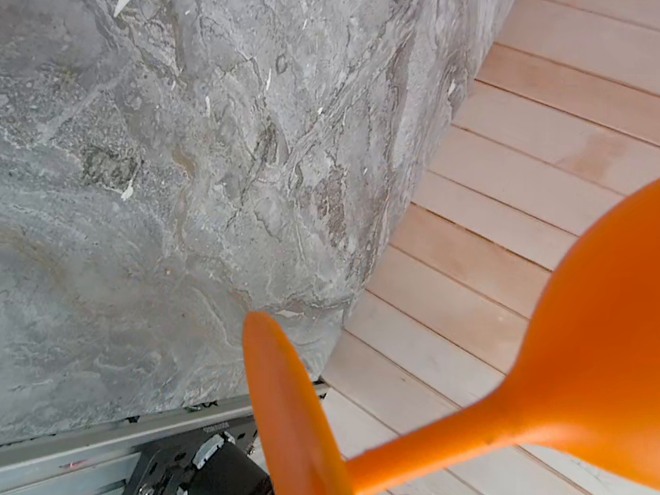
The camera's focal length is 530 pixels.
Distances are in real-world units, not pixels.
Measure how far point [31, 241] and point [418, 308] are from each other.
61.8 cm.

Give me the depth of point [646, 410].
11.6 cm.

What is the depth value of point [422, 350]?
77.6 cm.

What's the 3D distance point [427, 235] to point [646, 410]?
68.1 cm.

